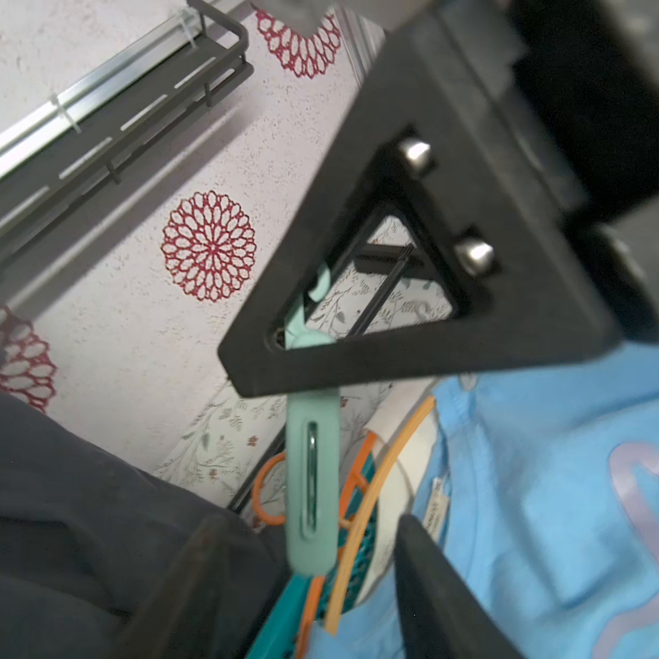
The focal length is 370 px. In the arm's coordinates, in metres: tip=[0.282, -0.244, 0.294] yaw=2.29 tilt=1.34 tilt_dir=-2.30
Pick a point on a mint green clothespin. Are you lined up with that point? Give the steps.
Mint green clothespin: pixel (312, 474)
Going straight down, the gripper lands at: (319, 535)
Error right in the image ≈ 0.008 m
Error up in the image ≈ 0.005 m
Image right, in the arm's axes = (cos(yaw), sin(yaw)) = (cos(2.29), sin(2.29)) = (-0.659, 0.752)
Image up, in the arm's axes = (-sin(yaw), cos(yaw)) = (-0.752, -0.659)
Move = error right · image right + error up · image up = 0.008 · (-0.659, 0.752) + 0.005 · (-0.752, -0.659) = (-0.009, 0.003) m
New position = tip + move = (0.282, -0.244) + (-0.009, 0.003) = (0.273, -0.241) m
Length of the move = √((-0.009)² + 0.003²) = 0.009 m
Lined up (within 0.02 m)? 0.009 < 0.02, so yes
